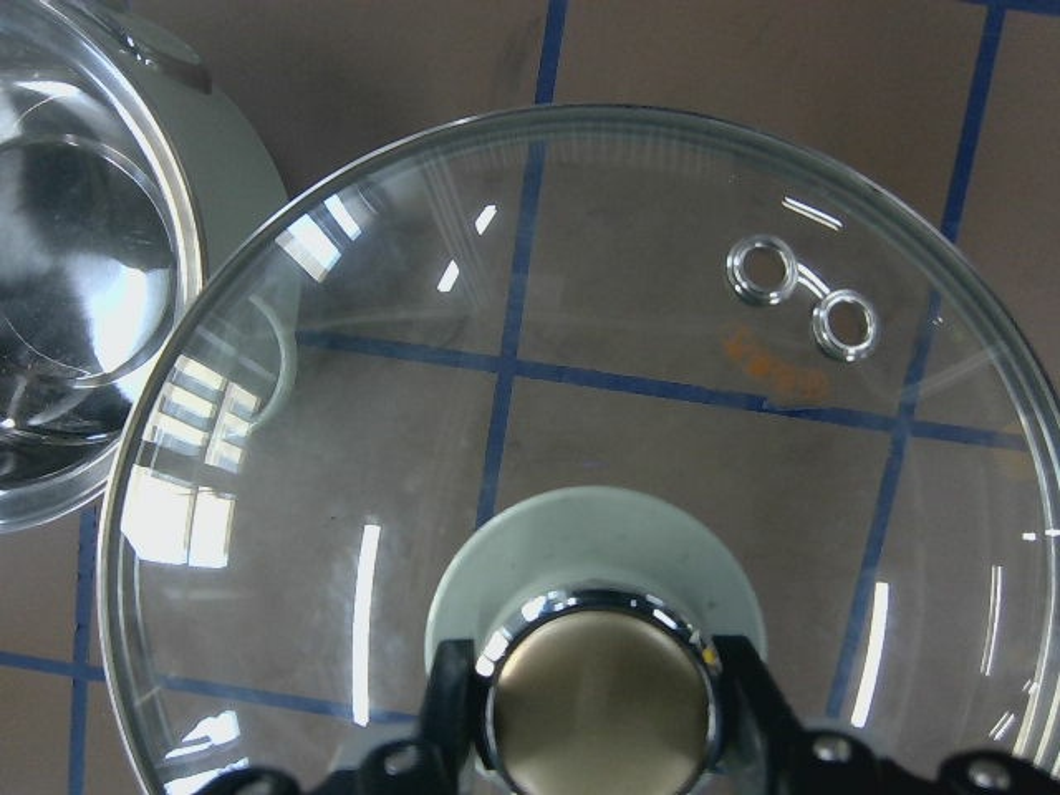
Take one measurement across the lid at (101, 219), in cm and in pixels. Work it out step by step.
Physical span ≈ 18.3 cm
Edge pixels: (101, 47), (101, 489)
Span in the image = 489 − 47 = 442 px
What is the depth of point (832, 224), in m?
0.203
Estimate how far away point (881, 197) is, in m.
0.188
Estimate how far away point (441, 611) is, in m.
0.156
